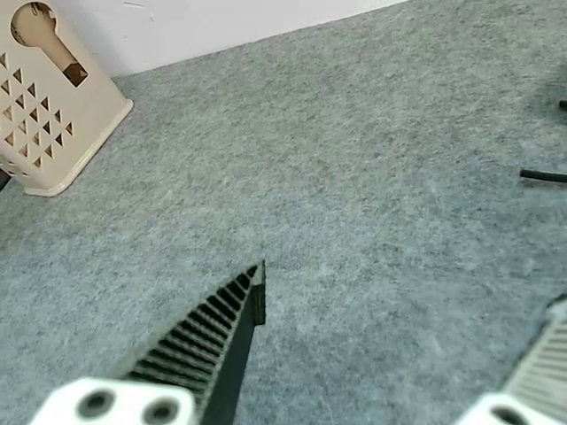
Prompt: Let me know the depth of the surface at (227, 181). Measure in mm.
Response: Depth: 301mm.

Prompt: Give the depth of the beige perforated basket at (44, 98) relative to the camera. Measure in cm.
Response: Its depth is about 36.7cm.

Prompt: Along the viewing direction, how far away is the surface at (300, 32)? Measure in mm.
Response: About 412mm from the camera.

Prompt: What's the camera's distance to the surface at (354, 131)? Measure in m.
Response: It's 0.283m away.

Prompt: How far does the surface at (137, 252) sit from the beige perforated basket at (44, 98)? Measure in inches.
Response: That's roughly 7.6in.

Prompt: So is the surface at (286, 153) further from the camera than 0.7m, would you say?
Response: No.

